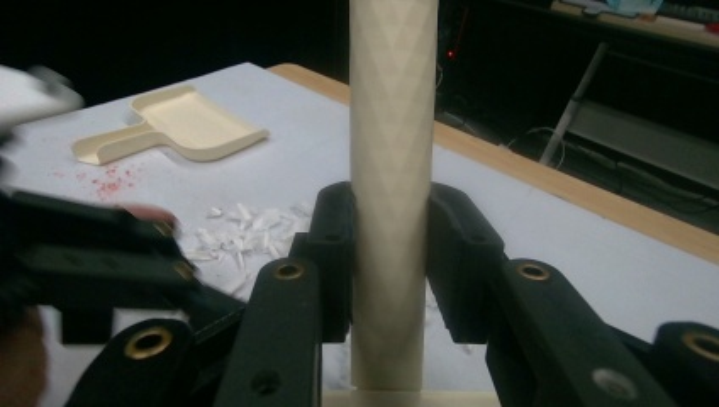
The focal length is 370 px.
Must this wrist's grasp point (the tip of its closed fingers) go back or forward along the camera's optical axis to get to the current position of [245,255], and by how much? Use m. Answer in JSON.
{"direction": "forward", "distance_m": 0.203}

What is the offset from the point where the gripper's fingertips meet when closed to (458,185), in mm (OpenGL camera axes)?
(107, 27, -314)

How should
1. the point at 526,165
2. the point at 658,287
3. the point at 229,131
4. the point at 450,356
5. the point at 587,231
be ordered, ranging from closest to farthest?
the point at 450,356, the point at 658,287, the point at 587,231, the point at 229,131, the point at 526,165

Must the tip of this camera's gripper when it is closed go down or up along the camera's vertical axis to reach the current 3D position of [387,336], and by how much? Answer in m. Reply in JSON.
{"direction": "down", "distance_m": 0.028}

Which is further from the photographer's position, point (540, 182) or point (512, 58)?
point (512, 58)

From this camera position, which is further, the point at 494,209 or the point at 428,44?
the point at 494,209

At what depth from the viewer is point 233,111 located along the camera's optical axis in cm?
50.9

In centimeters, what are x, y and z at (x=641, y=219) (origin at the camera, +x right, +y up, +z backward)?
(34.1, -2.0, -44.1)

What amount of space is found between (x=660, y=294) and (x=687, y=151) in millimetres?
1378

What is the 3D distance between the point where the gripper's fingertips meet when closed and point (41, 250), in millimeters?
110

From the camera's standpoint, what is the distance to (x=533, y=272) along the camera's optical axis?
0.241 feet

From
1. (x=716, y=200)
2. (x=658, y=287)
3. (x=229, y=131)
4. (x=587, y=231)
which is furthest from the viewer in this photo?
(x=716, y=200)

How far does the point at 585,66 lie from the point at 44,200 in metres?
1.70

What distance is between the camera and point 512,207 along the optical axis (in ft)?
1.33

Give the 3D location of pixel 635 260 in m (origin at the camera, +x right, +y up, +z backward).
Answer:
(0.272, -0.056, -0.360)

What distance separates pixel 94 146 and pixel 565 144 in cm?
167.9

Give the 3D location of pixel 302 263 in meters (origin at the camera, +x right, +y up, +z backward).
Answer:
(-0.011, -0.012, -0.075)

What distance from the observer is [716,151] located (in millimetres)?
1270

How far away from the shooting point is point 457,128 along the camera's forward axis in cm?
190.6

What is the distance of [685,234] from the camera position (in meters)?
0.43

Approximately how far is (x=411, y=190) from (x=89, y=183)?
397mm

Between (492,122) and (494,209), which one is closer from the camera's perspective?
(494,209)

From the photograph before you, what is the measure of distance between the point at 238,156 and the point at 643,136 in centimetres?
156.8

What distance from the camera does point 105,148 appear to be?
38.8 cm

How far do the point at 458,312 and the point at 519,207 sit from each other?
0.36 meters

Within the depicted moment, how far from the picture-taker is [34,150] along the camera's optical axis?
401 mm

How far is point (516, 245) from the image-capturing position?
1.183ft
